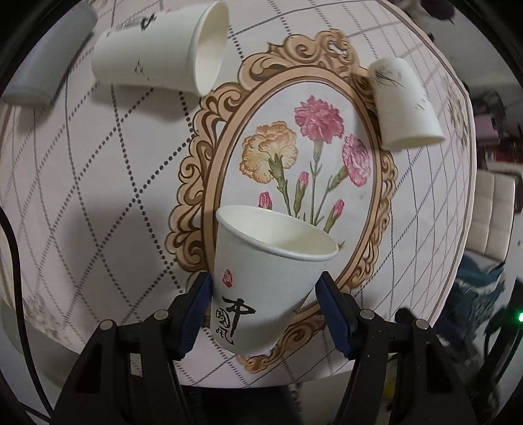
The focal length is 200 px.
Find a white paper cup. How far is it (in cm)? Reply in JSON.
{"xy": [261, 278], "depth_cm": 8.8}
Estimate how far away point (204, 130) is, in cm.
13.6
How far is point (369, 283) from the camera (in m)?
0.21
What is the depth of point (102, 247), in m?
0.13
